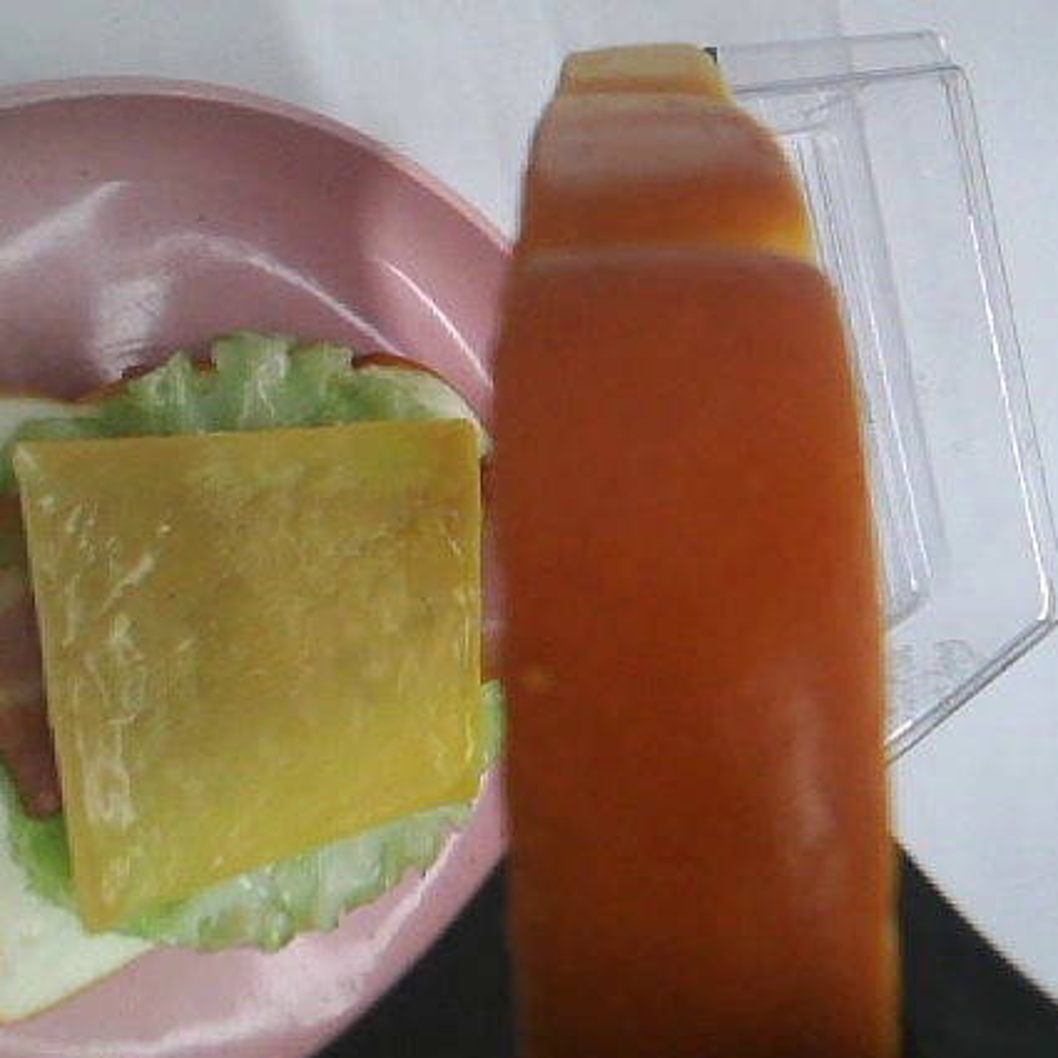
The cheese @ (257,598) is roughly 3.3 in across.
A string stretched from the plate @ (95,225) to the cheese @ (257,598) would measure 3.1 in.
